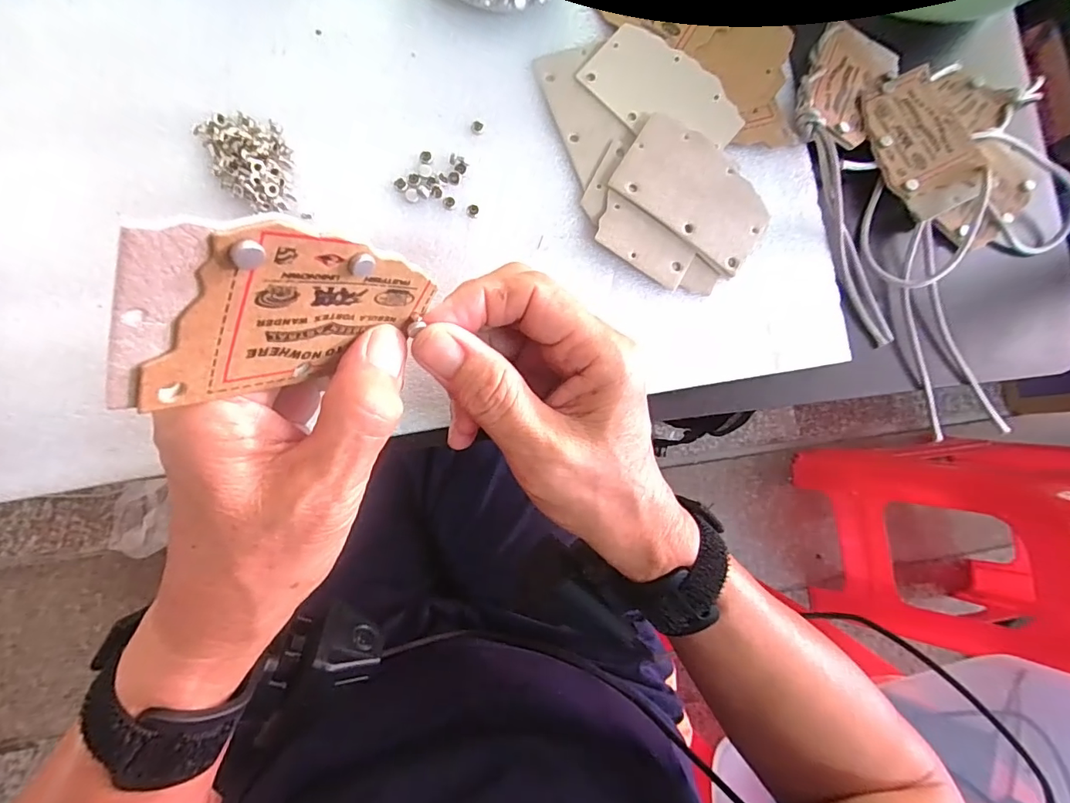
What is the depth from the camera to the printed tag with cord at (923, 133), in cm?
28.9
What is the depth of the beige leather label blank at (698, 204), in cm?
26.4
